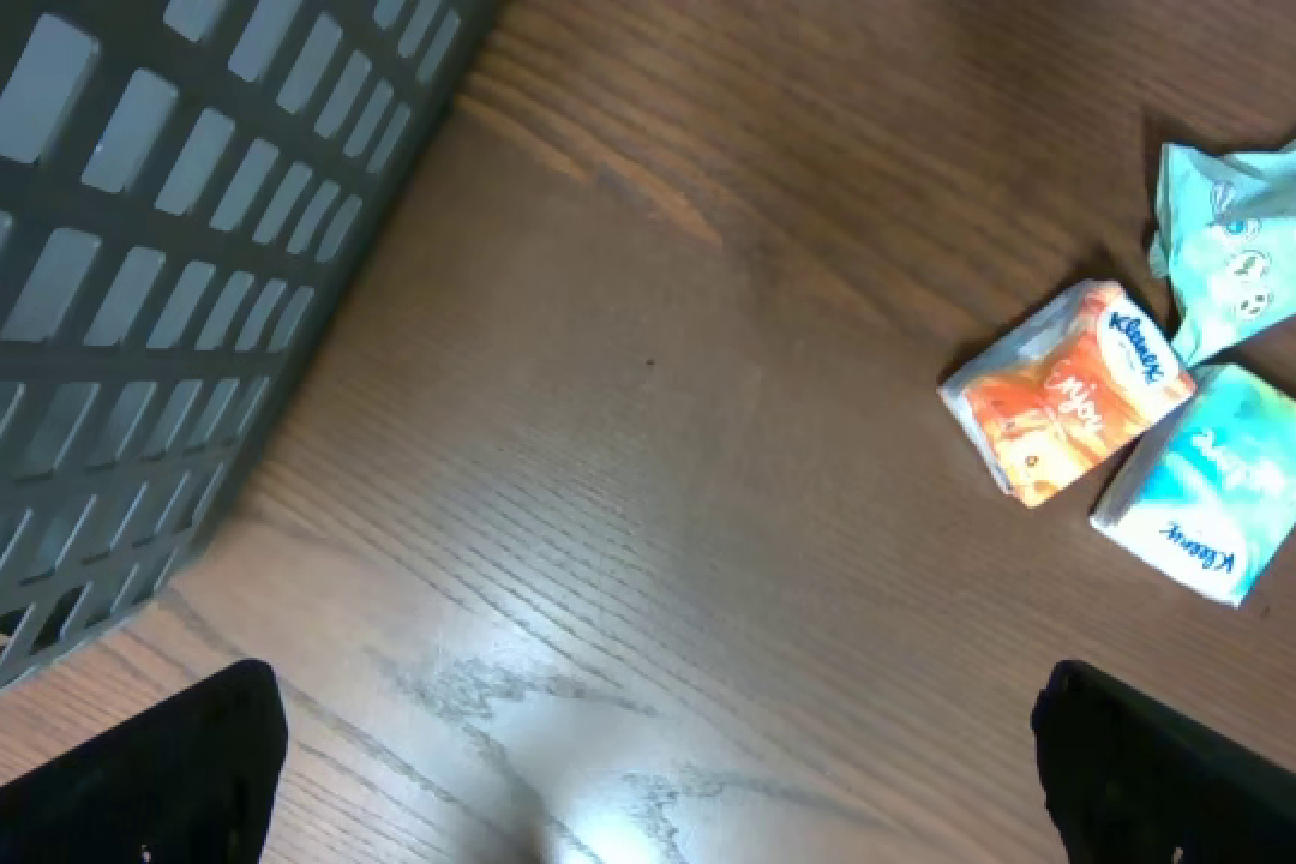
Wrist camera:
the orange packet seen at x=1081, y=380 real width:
7.5 centimetres
